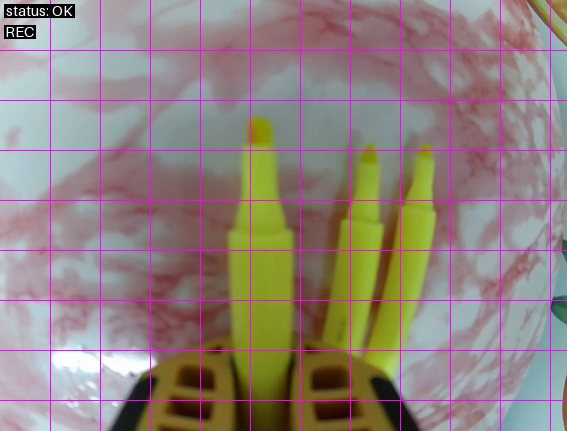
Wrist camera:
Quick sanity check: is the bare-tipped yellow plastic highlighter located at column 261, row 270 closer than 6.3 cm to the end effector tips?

Yes

